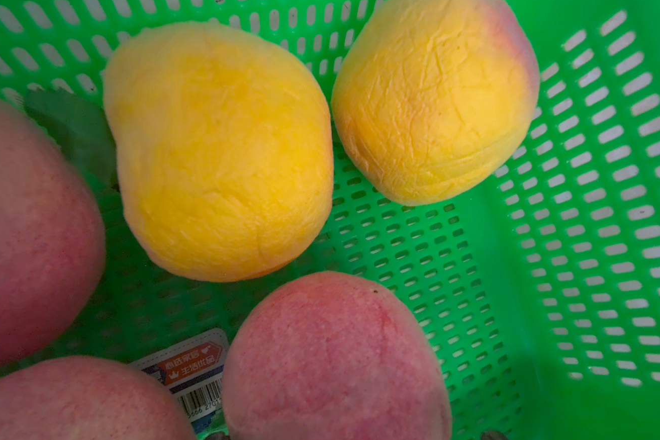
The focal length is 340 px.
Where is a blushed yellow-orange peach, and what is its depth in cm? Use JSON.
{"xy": [436, 87], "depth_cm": 10.4}
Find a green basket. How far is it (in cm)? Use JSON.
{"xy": [614, 288], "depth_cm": 14.4}
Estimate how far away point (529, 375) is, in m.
0.176
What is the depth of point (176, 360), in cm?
13.7
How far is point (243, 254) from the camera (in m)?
0.097
